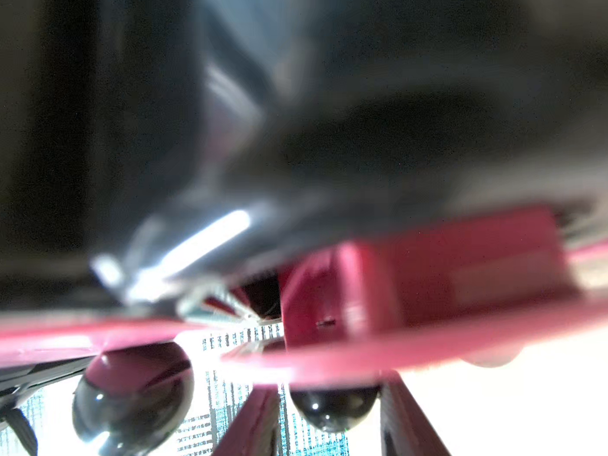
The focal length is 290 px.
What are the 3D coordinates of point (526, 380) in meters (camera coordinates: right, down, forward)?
(0.105, 0.067, 0.130)

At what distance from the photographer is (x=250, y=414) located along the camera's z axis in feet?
0.253

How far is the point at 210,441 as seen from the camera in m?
0.577

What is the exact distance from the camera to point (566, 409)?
11.1 cm

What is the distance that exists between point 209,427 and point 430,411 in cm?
50.1

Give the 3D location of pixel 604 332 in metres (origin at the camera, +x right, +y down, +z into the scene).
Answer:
(0.106, 0.034, 0.095)

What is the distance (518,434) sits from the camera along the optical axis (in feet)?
0.451

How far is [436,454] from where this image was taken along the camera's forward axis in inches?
2.42

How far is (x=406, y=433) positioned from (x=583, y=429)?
0.319 feet

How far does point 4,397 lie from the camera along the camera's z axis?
16.6cm

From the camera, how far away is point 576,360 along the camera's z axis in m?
0.106

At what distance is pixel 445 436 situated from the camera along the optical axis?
20.5cm

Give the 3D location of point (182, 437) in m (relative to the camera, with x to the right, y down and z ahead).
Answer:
(-0.224, 0.365, 0.571)

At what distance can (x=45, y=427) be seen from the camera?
0.539 meters
